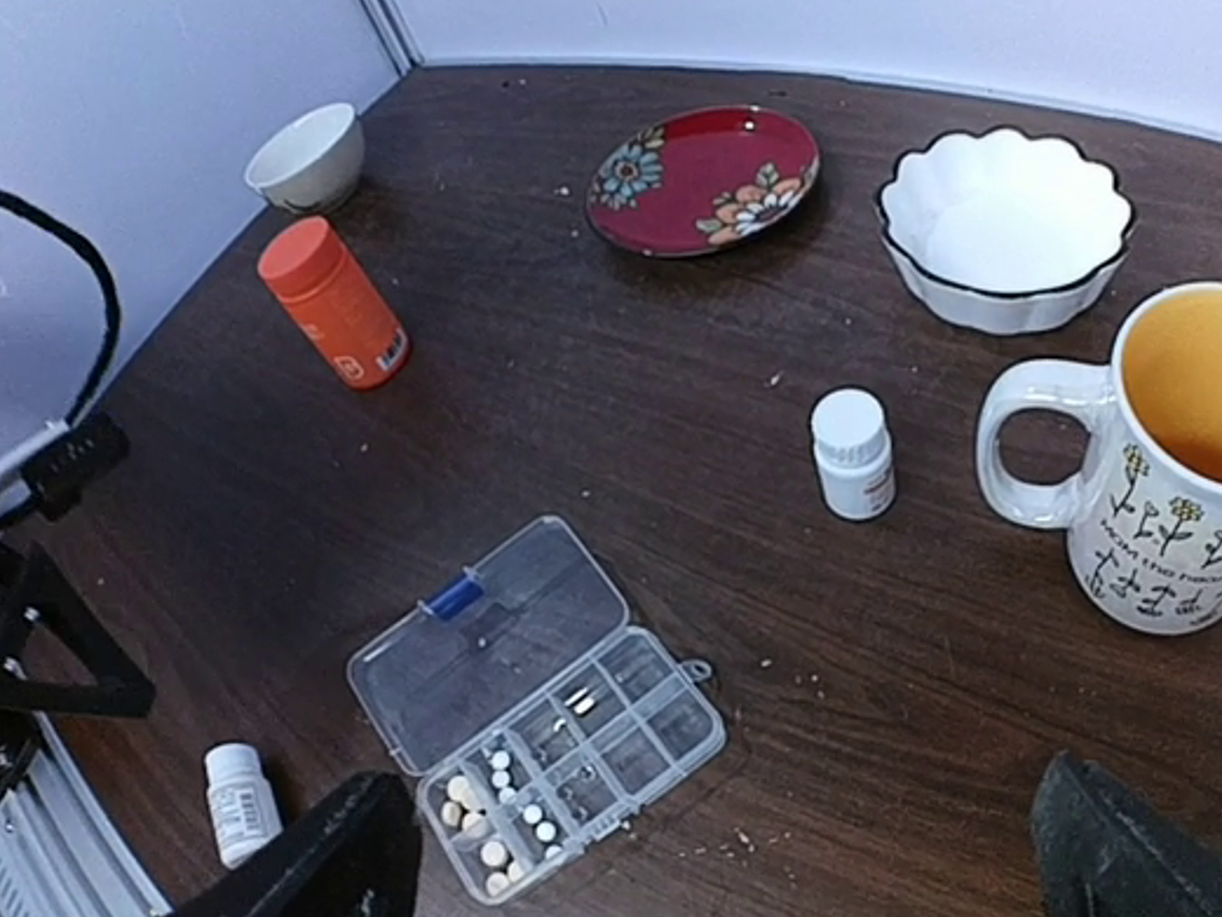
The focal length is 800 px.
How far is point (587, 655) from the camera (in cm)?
32.9
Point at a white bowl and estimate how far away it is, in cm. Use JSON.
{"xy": [1007, 228], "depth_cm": 42.5}
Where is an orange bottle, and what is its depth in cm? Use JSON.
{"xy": [308, 263], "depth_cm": 40.9}
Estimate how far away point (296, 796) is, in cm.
32.3
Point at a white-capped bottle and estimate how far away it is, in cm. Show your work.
Position in the image: (854, 451)
Endpoints: (815, 458), (889, 449)
Size in pixels = √((889 - 815)² + (458 - 449)²) = 75 px
Physical size ≈ 3.1 cm
Distance from the camera = focal length × physical size / size in pixels = 800 × 3.1 / 75 = 33.1 cm
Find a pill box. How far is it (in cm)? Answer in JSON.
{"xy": [531, 643], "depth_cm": 33.9}
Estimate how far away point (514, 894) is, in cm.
27.8
